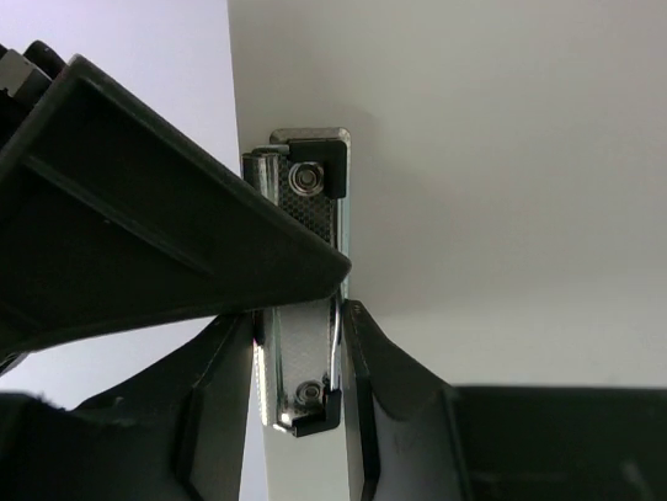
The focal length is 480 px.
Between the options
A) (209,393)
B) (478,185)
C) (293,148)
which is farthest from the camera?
(478,185)

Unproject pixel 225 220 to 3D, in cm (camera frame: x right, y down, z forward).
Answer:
(-2.7, -0.7, 11.9)

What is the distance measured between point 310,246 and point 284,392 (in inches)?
2.13

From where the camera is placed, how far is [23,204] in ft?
0.349

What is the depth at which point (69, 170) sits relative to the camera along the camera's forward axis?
0.348 ft

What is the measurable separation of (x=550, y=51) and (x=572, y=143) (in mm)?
28

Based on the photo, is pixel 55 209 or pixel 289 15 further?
pixel 289 15

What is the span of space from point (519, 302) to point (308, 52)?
0.346 feet

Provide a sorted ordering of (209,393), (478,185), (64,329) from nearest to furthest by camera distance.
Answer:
(209,393) → (64,329) → (478,185)

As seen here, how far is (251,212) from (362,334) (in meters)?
0.041

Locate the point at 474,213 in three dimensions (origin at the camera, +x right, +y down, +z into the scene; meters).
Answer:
(0.044, -0.012, 0.154)

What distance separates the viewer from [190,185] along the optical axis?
11.6 cm

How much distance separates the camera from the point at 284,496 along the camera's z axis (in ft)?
0.593

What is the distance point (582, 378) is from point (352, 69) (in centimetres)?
13.4

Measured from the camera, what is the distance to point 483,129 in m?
0.145

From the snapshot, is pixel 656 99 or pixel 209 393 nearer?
pixel 209 393

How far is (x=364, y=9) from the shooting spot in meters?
0.132

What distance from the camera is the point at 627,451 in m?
0.032

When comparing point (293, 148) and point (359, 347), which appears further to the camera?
point (293, 148)

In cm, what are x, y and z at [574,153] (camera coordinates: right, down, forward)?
(7.4, -3.0, 15.0)

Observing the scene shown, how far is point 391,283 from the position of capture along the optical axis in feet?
0.517

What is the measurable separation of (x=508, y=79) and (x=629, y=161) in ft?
0.156

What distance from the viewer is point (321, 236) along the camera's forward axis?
0.138m
